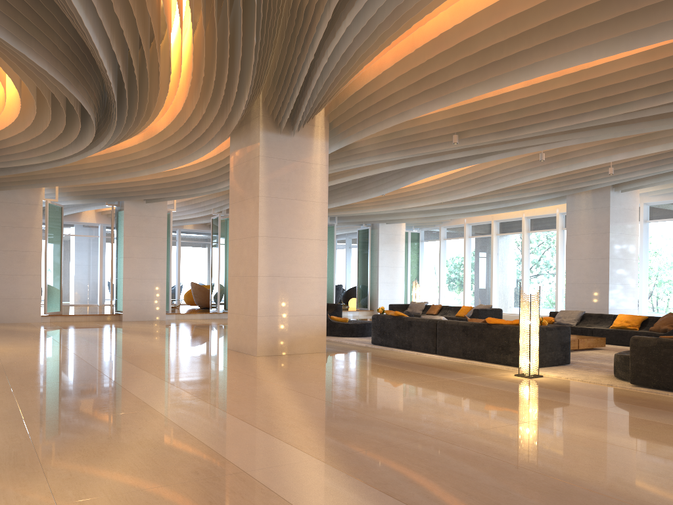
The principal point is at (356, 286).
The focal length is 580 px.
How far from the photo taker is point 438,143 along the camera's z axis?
10128 mm

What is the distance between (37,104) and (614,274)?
13.0 metres

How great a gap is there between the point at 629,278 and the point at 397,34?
34.9 ft

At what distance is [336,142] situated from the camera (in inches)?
397

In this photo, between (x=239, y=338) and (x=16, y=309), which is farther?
(x=16, y=309)

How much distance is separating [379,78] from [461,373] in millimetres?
4141

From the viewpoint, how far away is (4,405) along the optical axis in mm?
5255

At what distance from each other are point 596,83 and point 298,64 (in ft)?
12.9

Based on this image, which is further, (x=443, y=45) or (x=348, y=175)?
(x=348, y=175)

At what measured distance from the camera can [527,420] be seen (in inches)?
194

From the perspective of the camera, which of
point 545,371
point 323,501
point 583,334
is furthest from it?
point 583,334

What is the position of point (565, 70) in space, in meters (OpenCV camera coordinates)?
(2.73, -2.83, 7.62)

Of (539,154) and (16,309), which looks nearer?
(539,154)

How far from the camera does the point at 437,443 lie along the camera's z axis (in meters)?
4.16

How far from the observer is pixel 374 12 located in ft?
17.3

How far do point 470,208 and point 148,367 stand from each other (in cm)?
1275

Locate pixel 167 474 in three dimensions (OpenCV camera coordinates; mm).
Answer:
(-1108, 1101, 3409)

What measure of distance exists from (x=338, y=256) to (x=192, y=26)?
23175 millimetres

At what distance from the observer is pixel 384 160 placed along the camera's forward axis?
1117 cm

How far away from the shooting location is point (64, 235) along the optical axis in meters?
23.1

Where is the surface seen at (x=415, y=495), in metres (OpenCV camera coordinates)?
(0.31, 1.12, 3.12)

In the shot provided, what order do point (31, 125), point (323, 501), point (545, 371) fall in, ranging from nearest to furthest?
point (323, 501) < point (545, 371) < point (31, 125)

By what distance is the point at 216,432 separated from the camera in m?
4.39
